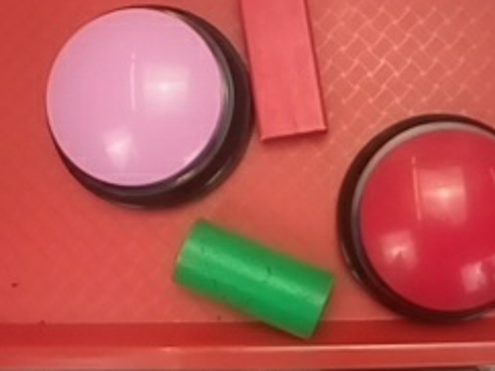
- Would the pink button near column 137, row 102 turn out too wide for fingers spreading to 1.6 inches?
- Yes
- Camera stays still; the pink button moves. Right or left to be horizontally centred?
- Right
